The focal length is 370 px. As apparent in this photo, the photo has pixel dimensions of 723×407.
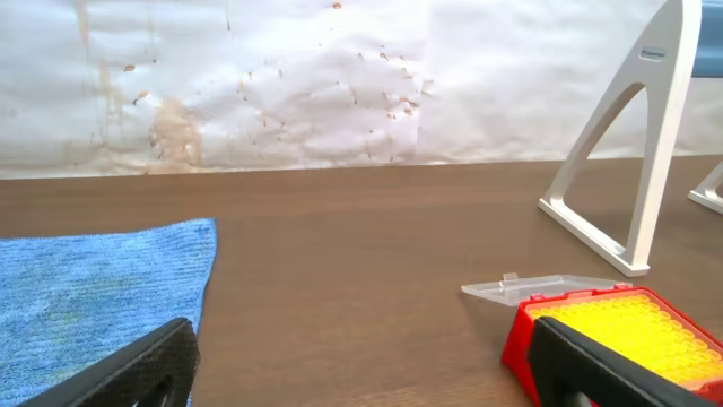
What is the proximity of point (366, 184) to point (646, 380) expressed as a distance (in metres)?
0.526

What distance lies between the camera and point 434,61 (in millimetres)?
596

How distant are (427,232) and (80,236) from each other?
1.339ft

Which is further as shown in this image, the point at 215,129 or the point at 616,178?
the point at 616,178

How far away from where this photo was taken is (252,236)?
441 millimetres

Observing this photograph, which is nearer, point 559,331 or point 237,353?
point 559,331

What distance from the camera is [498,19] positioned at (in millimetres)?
589

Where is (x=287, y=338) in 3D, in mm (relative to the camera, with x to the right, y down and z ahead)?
(-57, 113, 311)

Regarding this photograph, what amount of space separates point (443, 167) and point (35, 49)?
2.036ft

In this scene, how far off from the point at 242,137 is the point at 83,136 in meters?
0.224

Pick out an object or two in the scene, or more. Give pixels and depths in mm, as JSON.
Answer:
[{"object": "white wall", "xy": [282, 79], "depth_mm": 556}]

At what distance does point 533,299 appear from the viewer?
0.285m

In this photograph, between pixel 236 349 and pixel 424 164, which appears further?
pixel 424 164

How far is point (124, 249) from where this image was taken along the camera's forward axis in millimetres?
398

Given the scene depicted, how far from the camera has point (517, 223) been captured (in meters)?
0.502

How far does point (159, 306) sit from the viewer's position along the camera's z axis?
12.90 inches

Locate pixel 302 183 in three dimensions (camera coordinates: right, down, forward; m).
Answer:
(-0.082, -0.034, 0.575)

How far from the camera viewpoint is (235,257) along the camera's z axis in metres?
0.404
